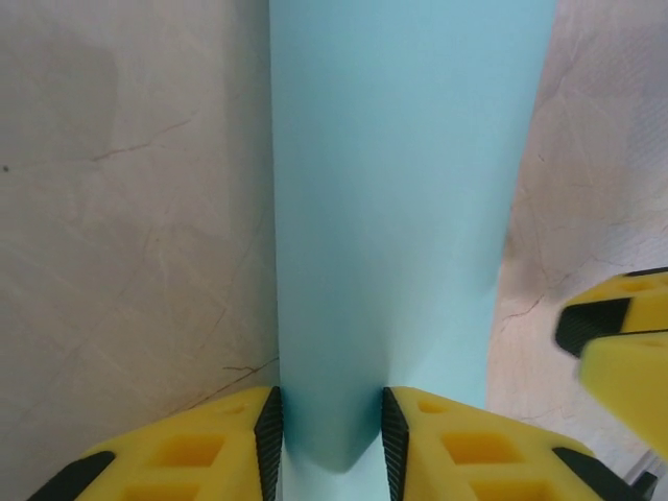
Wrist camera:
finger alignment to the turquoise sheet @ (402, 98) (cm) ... right by 1.6; up by 6.3
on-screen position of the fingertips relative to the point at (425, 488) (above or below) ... above
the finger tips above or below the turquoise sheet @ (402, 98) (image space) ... below
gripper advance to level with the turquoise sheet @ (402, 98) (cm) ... 2.9
